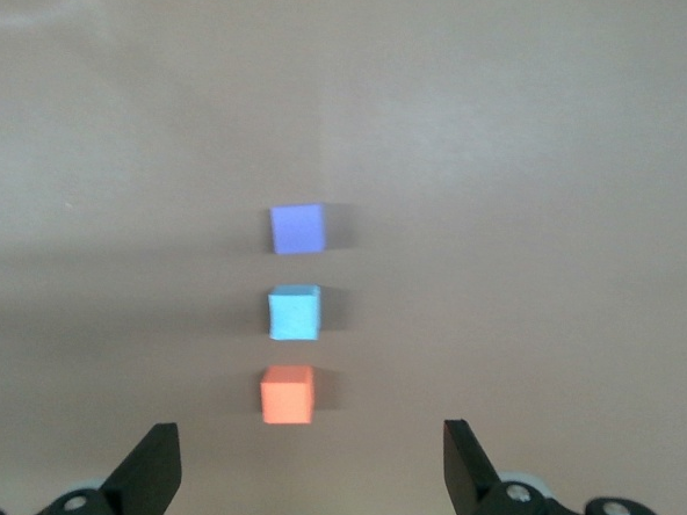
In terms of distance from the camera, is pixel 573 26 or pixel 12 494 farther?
pixel 12 494

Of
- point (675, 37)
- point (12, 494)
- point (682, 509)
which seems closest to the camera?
point (675, 37)

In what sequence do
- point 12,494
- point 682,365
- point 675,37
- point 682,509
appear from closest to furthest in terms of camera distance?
point 675,37, point 682,365, point 682,509, point 12,494

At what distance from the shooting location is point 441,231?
2.037 feet

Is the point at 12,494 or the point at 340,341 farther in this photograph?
the point at 12,494

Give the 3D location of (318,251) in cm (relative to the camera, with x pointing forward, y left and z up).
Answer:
(57.4, 3.2, 0.8)

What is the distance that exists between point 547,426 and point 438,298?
26.0cm

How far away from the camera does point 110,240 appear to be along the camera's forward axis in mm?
647

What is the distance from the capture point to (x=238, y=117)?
0.607 meters

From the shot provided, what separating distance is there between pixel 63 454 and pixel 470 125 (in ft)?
2.635

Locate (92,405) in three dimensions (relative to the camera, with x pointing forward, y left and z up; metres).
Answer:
(0.697, 0.396, -0.234)

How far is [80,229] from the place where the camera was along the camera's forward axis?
0.647 m

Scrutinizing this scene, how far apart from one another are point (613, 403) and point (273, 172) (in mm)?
596

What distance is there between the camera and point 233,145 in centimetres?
61.4

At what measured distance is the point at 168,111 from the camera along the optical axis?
0.610 metres

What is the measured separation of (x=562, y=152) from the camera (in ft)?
1.947

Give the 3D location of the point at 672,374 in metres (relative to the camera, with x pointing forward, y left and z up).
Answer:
(0.641, -0.475, -0.168)

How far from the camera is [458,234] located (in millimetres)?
621

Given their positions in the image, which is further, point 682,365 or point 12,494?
point 12,494

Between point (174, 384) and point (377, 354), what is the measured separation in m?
0.316

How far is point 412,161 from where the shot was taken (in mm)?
606

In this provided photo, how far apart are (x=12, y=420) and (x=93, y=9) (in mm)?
633

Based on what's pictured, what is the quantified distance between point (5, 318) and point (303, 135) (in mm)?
534
